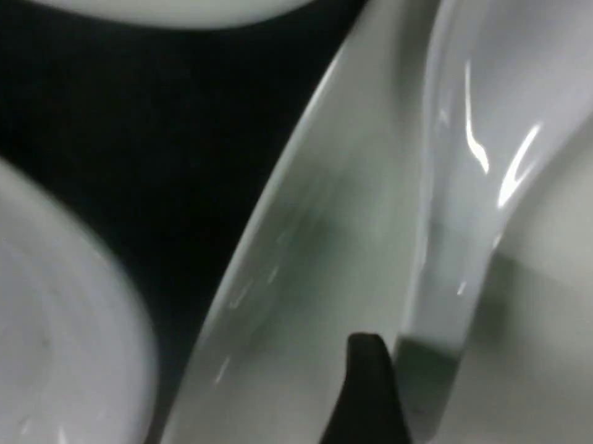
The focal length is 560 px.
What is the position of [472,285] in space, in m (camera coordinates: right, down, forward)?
(0.047, 0.017, 0.148)

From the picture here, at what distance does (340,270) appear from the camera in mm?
147

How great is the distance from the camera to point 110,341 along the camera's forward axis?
15.5 centimetres

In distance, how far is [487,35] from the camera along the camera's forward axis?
12.7 cm

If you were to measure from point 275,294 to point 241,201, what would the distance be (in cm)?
2.8

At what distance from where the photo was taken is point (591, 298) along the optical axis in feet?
0.49

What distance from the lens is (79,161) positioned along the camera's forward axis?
0.448 ft

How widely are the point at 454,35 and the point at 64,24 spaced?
0.284 feet

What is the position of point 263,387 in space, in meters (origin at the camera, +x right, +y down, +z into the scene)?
(-0.009, 0.047, 0.159)

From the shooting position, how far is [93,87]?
0.13m

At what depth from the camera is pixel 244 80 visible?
0.13 meters

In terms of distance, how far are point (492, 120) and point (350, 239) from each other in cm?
4.5

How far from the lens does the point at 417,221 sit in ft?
0.46

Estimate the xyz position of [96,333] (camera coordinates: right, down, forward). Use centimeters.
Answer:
(-5.5, 3.1, 15.4)

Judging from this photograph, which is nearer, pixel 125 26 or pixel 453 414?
pixel 125 26

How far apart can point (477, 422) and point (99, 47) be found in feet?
0.47

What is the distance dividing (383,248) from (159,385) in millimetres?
75

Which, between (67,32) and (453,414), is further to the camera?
(453,414)

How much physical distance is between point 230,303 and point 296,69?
0.06m

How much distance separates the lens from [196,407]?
162mm
